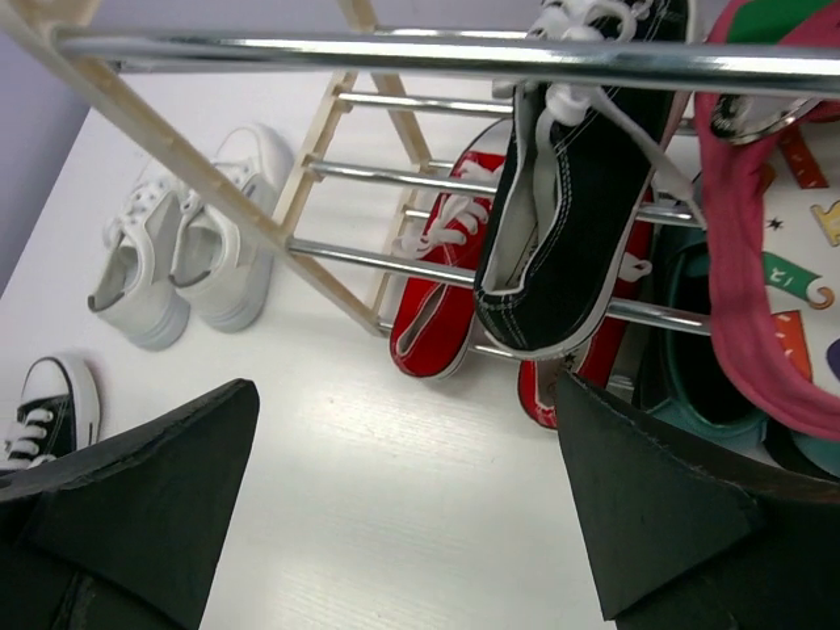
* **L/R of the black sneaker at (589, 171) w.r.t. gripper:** right
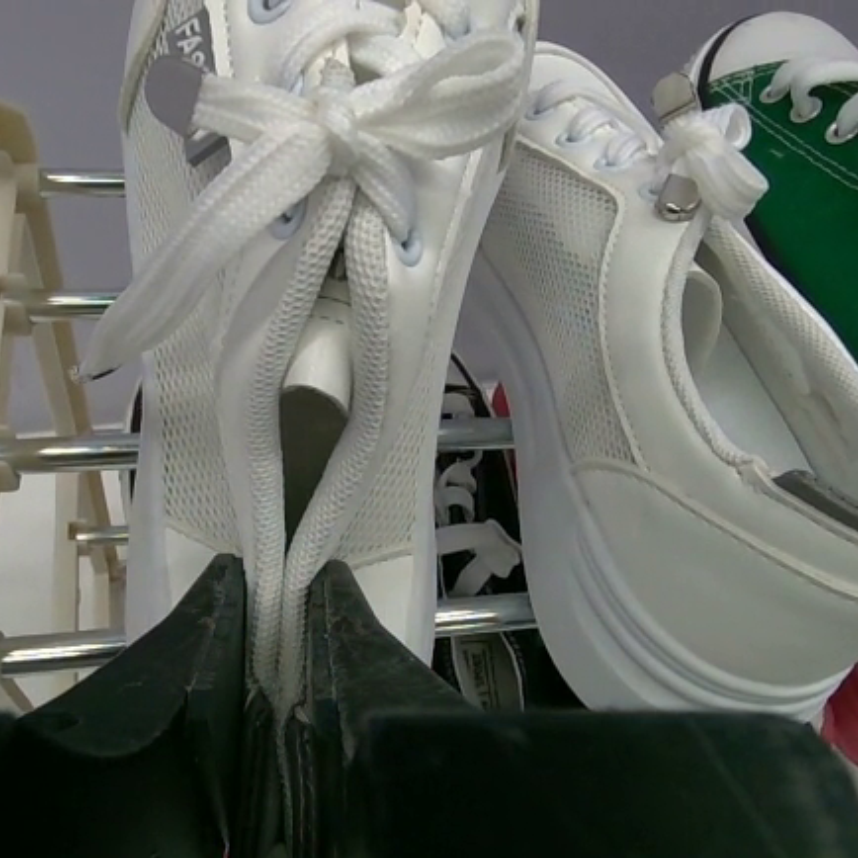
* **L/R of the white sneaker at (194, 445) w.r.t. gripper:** left
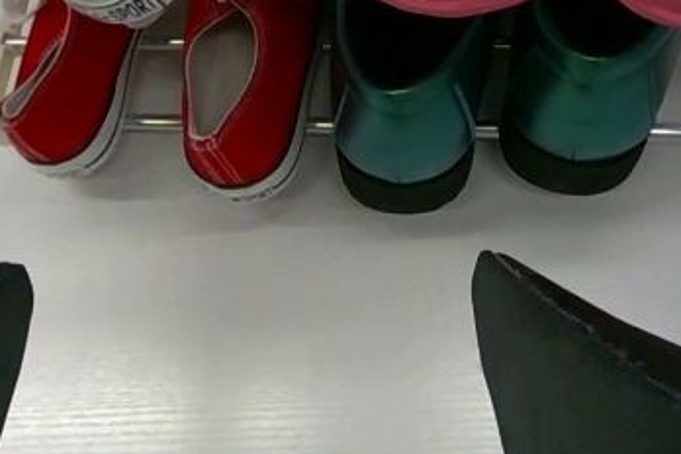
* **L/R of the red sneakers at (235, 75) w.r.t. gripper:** left
